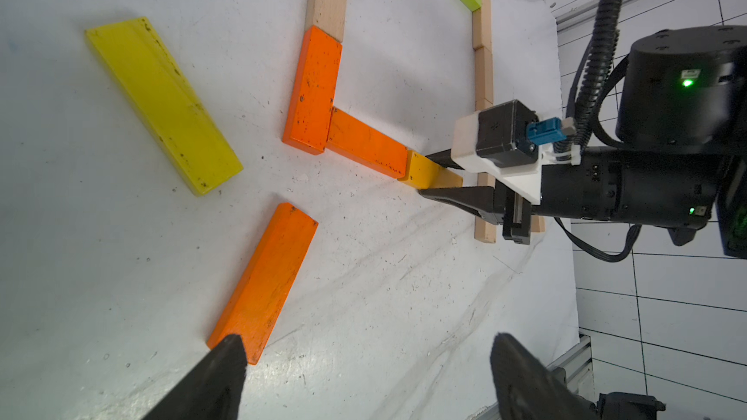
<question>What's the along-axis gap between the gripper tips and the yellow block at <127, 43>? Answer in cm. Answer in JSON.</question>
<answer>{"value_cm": 9.5}</answer>
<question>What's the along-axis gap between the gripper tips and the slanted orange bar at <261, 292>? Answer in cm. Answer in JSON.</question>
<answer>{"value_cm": 6.7}</answer>
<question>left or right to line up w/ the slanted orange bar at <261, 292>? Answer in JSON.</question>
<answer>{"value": "left"}</answer>
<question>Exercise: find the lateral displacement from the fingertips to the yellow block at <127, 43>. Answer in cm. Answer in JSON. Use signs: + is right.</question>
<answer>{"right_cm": -11.5}</answer>
